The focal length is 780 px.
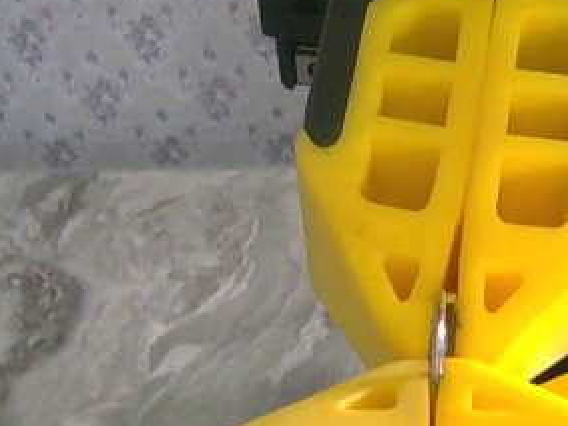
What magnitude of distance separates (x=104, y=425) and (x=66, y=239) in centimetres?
20.6

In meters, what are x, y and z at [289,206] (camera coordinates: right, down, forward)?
(0.007, -0.007, 0.667)

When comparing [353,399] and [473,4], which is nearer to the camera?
[353,399]

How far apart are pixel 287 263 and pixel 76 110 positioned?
331 mm

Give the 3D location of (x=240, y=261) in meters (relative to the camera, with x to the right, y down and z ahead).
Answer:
(-0.031, 0.035, 0.615)

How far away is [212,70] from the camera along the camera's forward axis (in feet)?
2.512

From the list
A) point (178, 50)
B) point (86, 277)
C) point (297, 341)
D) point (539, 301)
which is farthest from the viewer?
point (178, 50)

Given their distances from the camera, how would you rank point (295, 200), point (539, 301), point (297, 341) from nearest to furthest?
point (539, 301) < point (297, 341) < point (295, 200)

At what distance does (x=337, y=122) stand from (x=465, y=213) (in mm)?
23

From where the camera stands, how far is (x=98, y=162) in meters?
0.850

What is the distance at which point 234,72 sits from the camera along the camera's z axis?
0.761m

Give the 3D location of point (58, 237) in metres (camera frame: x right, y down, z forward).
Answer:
(-0.177, 0.017, 0.673)

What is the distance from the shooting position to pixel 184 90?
30.83 inches

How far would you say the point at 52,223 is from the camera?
27.19 inches

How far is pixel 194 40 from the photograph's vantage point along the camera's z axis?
0.751 m

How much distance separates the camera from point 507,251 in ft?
0.335

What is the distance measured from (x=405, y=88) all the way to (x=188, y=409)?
418 millimetres

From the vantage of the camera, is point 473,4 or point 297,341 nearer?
point 473,4

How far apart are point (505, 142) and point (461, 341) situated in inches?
1.12

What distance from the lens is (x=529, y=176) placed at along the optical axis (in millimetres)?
108

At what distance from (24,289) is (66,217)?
0.292 feet

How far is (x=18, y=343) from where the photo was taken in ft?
1.886

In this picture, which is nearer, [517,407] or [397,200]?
[517,407]
